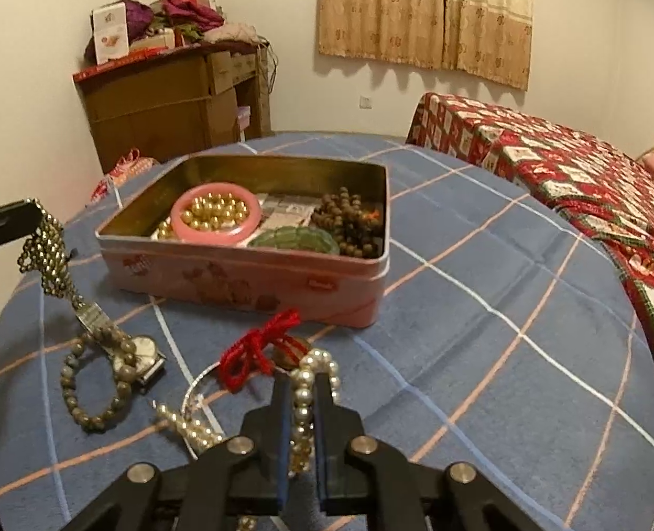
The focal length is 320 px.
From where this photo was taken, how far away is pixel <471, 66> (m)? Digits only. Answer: 1.719
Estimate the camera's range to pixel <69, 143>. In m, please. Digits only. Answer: 0.916
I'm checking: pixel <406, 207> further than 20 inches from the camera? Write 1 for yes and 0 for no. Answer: 0
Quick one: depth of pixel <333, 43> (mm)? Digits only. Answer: 1754
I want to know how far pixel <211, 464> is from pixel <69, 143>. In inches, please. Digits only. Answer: 56.1
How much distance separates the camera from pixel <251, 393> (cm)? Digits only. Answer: 15.1
